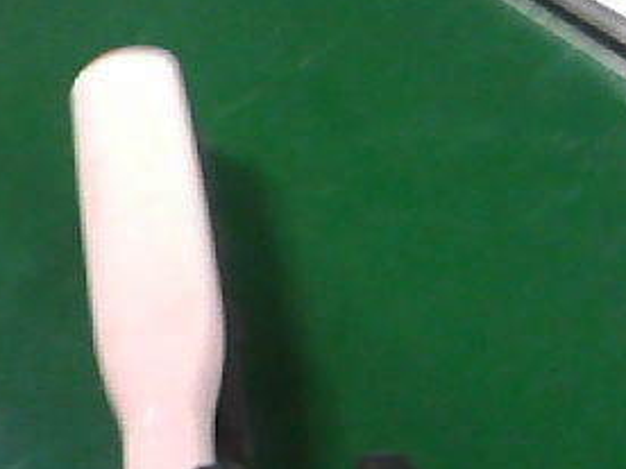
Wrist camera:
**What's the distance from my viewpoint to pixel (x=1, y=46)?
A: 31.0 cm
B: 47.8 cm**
B: 47.8 cm

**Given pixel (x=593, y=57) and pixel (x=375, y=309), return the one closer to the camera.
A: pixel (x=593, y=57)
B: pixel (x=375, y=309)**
B: pixel (x=375, y=309)

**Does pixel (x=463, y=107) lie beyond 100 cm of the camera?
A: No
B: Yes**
A: No

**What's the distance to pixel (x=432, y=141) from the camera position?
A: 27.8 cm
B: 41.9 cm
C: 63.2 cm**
B: 41.9 cm

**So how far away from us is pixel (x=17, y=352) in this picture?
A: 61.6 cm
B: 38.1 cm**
B: 38.1 cm

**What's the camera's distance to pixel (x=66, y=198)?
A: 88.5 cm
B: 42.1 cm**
B: 42.1 cm

